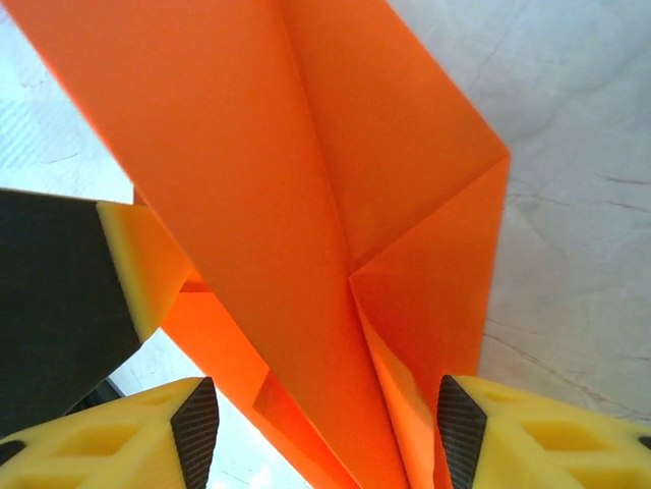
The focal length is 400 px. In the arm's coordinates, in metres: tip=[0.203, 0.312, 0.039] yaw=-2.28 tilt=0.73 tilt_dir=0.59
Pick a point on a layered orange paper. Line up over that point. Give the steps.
Layered orange paper: at (321, 172)
Where the gripper would land: (377, 358)
Error right in the picture ≈ -0.020 m
Error up in the picture ≈ 0.048 m
Picture right, in the arm's axes = (cos(yaw), sin(yaw)) = (cos(-2.28), sin(-2.28)) = (-0.651, -0.759)
Picture up, in the arm's axes = (-sin(yaw), cos(yaw)) = (0.759, -0.651)
Move = error right × picture right + error up × picture up = -0.020 × (-0.651, -0.759) + 0.048 × (0.759, -0.651) = (0.049, -0.016) m
Target = tip + move = (0.203, 0.312) + (0.049, -0.016) = (0.252, 0.296) m
Length of the move = √(0.049² + (-0.016)²) = 0.052 m
Lined up before moving (within 0.02 m)? 0.052 ≥ 0.02, so no
